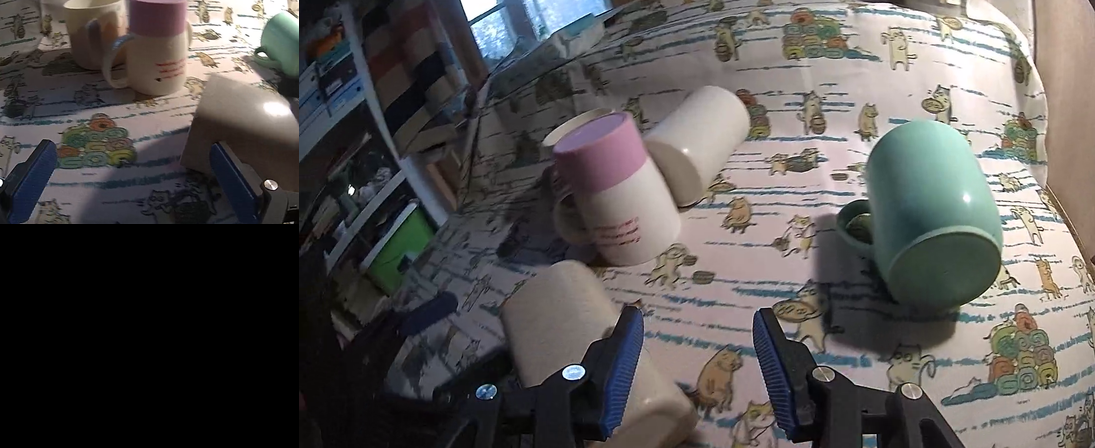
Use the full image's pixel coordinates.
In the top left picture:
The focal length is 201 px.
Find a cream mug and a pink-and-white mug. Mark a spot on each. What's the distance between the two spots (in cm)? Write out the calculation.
Cream mug: pixel (94, 28), depth ~ 20.6 cm
Pink-and-white mug: pixel (157, 41), depth ~ 19.6 cm
Gap in the image plane ~ 6.8 cm
Depth gap = 20.6 - 19.6 = 1.0 cm
Distance = sqrt(gap in the image plane**2 + depth gap**2) = sqrt(6.8**2 + 1.0**2) = 6.9 cm
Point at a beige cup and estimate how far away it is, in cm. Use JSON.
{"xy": [254, 133], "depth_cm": 10.4}
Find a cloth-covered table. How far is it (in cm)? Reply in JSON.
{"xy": [100, 123], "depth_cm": 20.2}
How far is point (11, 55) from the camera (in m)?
0.338
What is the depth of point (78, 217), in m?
0.126
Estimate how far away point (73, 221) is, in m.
0.123
